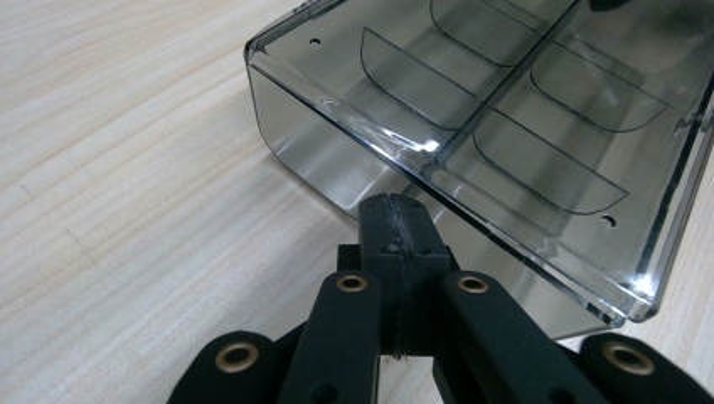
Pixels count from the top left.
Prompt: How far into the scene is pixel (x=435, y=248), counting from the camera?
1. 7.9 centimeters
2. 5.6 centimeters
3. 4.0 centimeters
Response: 1

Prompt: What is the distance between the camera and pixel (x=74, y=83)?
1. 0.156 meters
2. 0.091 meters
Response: 1

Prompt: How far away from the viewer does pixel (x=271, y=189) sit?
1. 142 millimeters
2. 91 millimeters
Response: 1

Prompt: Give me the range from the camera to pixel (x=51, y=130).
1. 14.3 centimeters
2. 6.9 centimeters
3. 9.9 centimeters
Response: 1

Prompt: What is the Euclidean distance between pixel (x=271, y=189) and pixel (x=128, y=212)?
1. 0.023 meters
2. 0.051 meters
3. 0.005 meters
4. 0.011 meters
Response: 2

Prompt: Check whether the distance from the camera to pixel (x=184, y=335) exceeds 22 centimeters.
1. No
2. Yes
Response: 1

